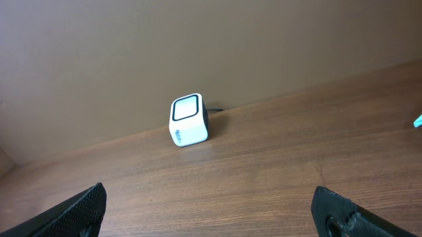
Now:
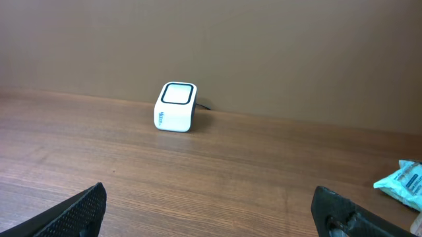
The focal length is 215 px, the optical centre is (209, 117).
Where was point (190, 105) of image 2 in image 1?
[200, 113]
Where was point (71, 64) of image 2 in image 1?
[89, 118]
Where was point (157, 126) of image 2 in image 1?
[178, 145]
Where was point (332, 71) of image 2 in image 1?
[327, 25]
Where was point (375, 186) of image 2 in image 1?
[416, 125]
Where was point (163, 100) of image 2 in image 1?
[174, 119]
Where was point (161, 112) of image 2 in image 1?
[176, 130]
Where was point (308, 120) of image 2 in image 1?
[323, 82]
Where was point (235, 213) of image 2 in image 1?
[272, 202]
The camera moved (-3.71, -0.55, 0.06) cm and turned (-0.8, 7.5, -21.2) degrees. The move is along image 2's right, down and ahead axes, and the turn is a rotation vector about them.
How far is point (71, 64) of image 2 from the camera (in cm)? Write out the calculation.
In image 1: (89, 118)
Lens distortion: small
Without the rotation = (89, 118) rotated by (0.8, -7.5, 21.2) degrees = (59, 62)
Parallax in x = 59 - 71 = -12 px
Pixels from centre = 59 - 209 = -150 px
Depth = (focal length · move right - pixels from centre · move ahead) / parallax = (215 · (-3.71) - (-150) · 0.06) / (-12) = (-797.65 - (-9)) / (-12) = -788.65 / (-12) = 65.7 cm
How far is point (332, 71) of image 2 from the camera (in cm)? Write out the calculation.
In image 1: (327, 25)
Lens distortion: small
Without the rotation = (327, 25) rotated by (0.8, -7.5, 21.2) degrees = (317, 69)
Parallax in x = 317 - 332 = -15 px
Pixels from centre = 317 - 209 = 108 px
Depth = (focal length · move right - pixels from centre · move ahead) / parallax = (215 · (-3.71) - 108 · 0.06) / (-15) = (-797.65 - 6.48) / (-15) = -804.13 / (-15) = 53.6 cm
